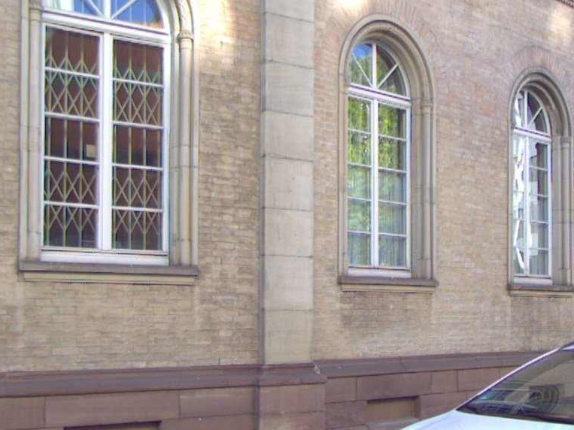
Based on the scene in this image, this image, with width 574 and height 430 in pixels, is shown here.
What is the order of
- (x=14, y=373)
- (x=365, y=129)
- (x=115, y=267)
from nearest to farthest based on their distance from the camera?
(x=14, y=373) → (x=115, y=267) → (x=365, y=129)

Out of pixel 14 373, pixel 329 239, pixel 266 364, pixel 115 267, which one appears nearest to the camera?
pixel 14 373

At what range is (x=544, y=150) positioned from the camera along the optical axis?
10.9 meters

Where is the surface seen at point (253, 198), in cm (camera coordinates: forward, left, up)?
(694, 31, 15)

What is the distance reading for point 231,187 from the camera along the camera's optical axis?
22.7 ft

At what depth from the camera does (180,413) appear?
20.9 ft

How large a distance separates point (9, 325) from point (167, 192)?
177 cm

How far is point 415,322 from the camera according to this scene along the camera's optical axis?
28.3 feet

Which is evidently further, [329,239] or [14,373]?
[329,239]

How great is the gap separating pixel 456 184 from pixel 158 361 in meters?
4.56

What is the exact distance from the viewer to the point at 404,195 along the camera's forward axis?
29.4ft

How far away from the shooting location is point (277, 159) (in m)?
7.08

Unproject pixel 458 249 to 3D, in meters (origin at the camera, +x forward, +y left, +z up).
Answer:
(9.22, -2.11, -0.41)

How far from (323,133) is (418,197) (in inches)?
63.4

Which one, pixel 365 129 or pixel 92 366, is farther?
pixel 365 129

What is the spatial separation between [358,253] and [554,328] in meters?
3.66

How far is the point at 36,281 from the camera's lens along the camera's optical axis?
594cm

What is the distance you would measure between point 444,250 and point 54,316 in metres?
4.89

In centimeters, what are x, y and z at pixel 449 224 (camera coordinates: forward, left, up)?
(913, -197, -12)

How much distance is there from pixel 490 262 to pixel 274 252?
12.3ft

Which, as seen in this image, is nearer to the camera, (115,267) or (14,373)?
(14,373)

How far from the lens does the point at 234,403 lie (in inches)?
261

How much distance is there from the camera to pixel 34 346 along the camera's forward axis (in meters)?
5.87
